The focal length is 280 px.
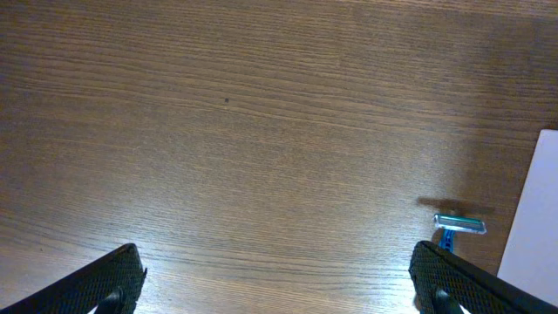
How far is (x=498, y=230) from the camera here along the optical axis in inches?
10.39

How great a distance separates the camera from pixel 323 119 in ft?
0.846

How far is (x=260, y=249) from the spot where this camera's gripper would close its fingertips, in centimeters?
20.4

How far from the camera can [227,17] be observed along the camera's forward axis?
0.248m

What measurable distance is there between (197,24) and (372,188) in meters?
0.219

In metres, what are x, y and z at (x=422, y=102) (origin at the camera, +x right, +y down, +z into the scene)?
(0.125, -0.048, 0.247)

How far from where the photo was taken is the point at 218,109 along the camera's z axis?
0.867 feet

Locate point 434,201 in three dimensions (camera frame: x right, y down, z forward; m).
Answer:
(0.145, 0.042, 0.264)

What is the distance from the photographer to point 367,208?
0.271 m

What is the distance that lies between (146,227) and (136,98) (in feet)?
0.432

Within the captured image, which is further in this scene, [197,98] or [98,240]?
[98,240]

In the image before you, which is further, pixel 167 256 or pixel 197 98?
pixel 167 256

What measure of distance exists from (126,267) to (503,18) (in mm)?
309

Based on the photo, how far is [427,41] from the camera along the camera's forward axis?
238 millimetres

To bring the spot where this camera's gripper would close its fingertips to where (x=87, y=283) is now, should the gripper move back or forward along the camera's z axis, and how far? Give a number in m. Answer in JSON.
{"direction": "back", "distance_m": 0.026}

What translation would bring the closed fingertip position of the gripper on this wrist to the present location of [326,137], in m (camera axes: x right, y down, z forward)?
(0.044, -0.052, 0.166)

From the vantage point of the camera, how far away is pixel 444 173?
0.258 meters

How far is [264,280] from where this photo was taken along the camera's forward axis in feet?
0.969

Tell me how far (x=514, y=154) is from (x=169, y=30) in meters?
0.329

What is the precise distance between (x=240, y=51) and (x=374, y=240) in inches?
8.62

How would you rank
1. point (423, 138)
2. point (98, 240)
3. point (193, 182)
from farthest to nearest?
point (98, 240), point (193, 182), point (423, 138)

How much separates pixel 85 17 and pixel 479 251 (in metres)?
0.432

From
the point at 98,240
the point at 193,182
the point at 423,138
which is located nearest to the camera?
the point at 423,138

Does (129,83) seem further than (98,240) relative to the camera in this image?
No

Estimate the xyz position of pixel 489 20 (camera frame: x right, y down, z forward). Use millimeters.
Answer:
(173, -113, 230)

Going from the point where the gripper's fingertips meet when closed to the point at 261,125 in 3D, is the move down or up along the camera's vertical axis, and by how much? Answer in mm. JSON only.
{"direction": "up", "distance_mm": 64}

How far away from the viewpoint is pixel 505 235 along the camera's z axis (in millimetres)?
264
